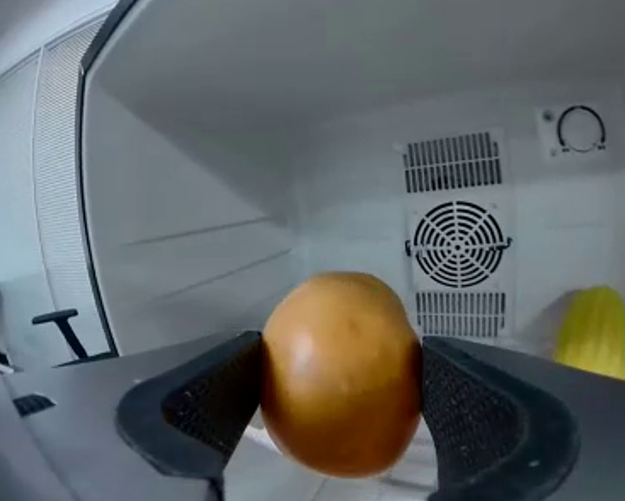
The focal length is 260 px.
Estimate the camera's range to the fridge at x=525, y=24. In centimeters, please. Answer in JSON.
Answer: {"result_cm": 7.4}
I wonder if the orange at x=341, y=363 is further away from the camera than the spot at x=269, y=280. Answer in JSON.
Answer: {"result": false}
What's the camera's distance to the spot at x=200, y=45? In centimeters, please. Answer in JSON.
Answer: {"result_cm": 10.0}
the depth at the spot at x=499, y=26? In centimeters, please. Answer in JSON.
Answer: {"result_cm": 8.0}
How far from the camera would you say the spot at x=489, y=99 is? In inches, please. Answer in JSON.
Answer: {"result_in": 6.2}
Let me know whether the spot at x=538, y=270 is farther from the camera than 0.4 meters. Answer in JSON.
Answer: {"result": false}
